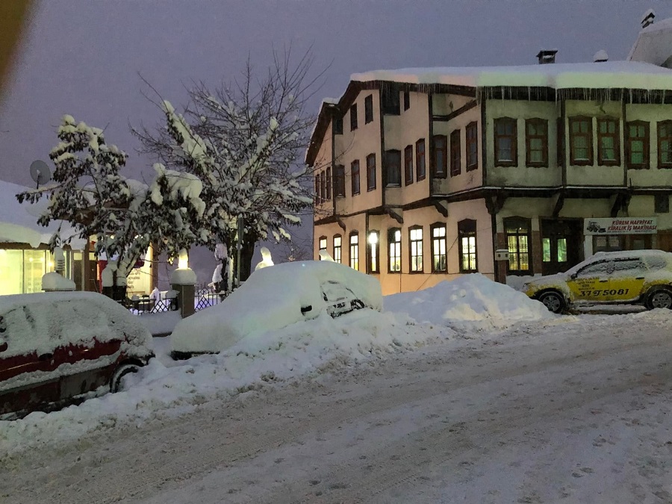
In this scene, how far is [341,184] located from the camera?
29.3 metres

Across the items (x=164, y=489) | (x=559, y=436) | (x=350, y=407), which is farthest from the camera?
(x=350, y=407)

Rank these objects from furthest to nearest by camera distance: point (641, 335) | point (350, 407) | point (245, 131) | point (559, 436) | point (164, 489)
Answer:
point (245, 131) > point (641, 335) > point (350, 407) > point (559, 436) > point (164, 489)

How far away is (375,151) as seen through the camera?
2583 centimetres

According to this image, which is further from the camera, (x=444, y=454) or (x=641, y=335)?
(x=641, y=335)

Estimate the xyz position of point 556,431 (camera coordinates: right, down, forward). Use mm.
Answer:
(2352, 1918, 5344)

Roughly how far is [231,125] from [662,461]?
16943mm

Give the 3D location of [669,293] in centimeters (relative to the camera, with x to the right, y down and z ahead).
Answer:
(1024, 128, 1541)

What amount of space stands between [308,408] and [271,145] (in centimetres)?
1214

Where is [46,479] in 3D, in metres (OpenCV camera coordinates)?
(-2.61, 2.05, 4.52)

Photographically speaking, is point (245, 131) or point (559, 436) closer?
point (559, 436)

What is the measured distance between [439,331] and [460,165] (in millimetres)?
11792

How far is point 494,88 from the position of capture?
66.4 feet

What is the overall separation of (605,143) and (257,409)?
19804 mm

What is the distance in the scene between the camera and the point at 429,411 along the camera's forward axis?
619cm

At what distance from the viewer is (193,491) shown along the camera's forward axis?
417 centimetres

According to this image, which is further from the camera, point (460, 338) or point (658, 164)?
point (658, 164)

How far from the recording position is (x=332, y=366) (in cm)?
848

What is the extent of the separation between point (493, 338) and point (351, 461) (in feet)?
25.3

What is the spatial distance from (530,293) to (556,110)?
888cm

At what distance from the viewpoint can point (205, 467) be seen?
4672 mm

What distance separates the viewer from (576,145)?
20.5 m

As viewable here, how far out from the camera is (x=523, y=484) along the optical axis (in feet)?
13.6
